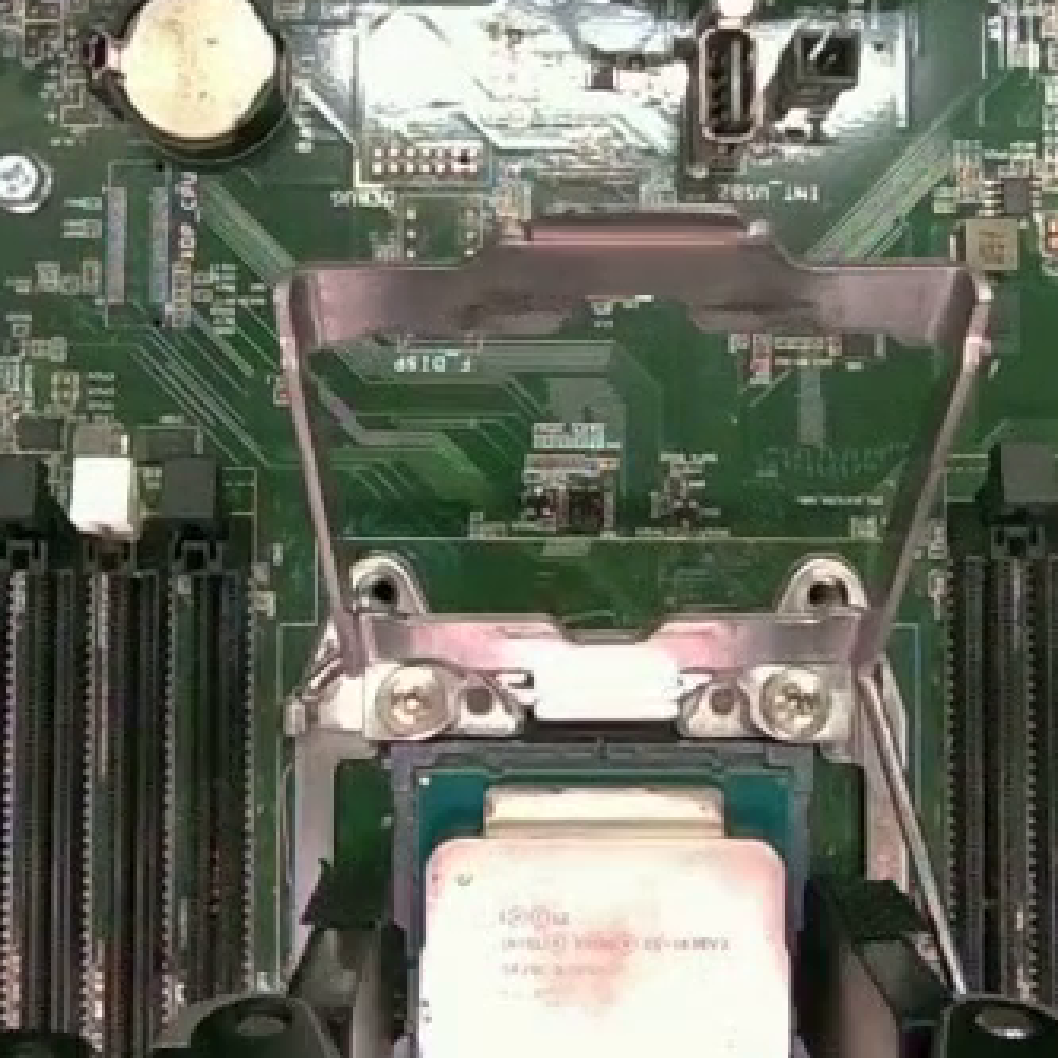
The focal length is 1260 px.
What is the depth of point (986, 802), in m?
0.155
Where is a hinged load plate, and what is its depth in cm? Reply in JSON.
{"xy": [637, 258], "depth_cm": 11.0}
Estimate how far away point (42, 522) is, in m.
0.147
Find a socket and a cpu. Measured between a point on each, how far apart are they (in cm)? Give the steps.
Socket: at (583, 767), depth ≈ 15.3 cm
Cpu: at (605, 999), depth ≈ 14.8 cm
Offset across the image ≈ 2.6 cm
Depth offset = 15.3 - 14.8 = 0.5 cm
Distance = sqrt(offset across the image^2 + depth offset^2) = sqrt(2.6^2 + 0.5^2) = 2.6 cm
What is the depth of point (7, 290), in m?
0.161
